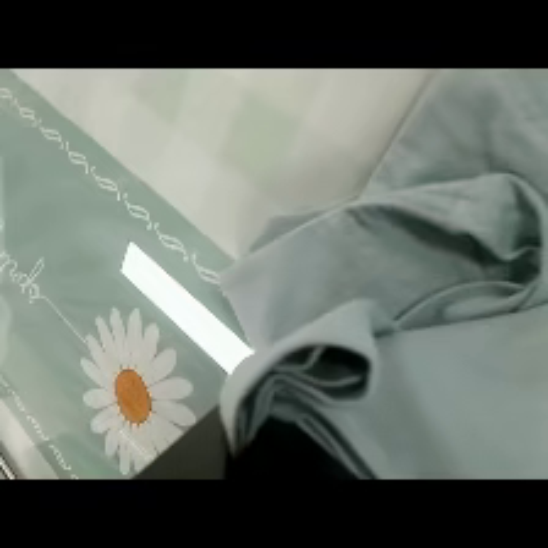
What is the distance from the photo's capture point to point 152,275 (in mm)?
363

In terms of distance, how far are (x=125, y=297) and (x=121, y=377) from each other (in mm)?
62

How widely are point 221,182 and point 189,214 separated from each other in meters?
0.03

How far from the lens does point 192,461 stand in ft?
0.46

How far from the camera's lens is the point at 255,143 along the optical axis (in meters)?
0.29

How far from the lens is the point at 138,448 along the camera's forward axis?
1.337 feet

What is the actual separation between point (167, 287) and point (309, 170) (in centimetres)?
12.8

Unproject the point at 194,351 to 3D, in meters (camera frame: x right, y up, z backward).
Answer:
(-0.027, -0.029, -0.348)

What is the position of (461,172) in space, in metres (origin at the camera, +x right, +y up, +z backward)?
(0.094, 0.055, -0.236)

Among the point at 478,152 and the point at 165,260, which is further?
the point at 165,260

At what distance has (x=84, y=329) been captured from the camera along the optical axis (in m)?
0.43

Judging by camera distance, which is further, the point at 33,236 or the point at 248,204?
the point at 33,236

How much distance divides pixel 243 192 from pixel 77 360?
21.7cm

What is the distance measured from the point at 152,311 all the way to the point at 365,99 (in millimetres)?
191

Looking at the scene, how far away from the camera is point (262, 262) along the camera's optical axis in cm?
29.4

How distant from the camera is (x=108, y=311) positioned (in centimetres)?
40.1

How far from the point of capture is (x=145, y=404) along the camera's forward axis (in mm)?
392

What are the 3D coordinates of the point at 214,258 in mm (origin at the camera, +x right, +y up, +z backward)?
(-14, 27, -324)

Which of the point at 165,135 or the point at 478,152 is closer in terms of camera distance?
the point at 478,152

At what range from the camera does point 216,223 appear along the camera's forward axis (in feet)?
1.04

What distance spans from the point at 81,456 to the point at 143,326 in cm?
15.2
